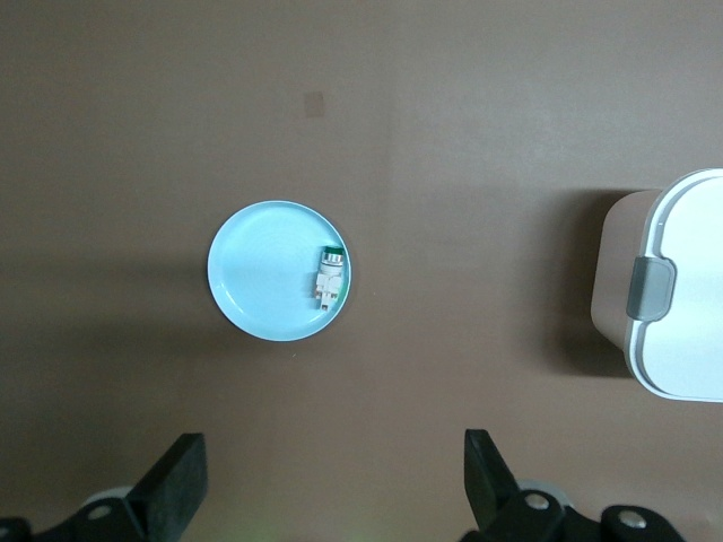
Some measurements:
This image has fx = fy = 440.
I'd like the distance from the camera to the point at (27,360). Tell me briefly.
The estimated depth of the point at (27,360) from the camera is 60.2cm.
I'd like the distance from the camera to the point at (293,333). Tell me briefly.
The estimated depth of the point at (293,333) from the camera is 58.5cm.
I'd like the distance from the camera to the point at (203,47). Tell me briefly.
The estimated depth of the point at (203,47) from the camera is 52.8cm.
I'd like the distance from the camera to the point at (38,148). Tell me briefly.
The estimated depth of the point at (38,148) from the camera is 55.0cm.
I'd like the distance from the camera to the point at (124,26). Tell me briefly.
The estimated depth of the point at (124,26) from the camera is 52.3cm.
